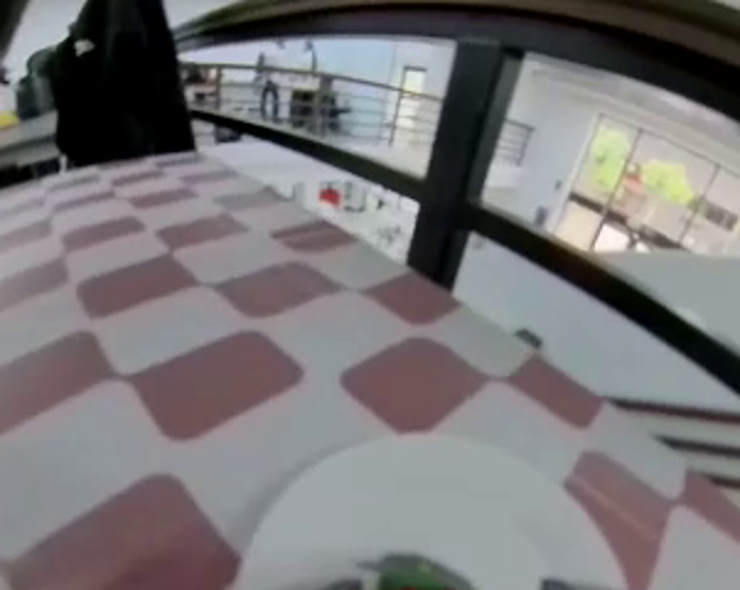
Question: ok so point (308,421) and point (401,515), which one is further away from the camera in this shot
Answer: Probably point (308,421).

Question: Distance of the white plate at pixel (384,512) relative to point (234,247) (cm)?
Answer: That's roughly 28.6 centimeters.

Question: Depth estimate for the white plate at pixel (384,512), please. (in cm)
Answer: It's roughly 12.8 centimeters from the lens.

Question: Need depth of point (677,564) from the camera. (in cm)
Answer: The depth is 11.2 centimeters.

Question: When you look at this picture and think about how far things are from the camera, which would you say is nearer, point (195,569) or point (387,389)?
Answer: Point (195,569).

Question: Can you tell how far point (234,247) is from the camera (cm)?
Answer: I'd say 34.9 centimeters.

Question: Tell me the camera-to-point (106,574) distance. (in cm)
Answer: It's roughly 10.0 centimeters from the lens.

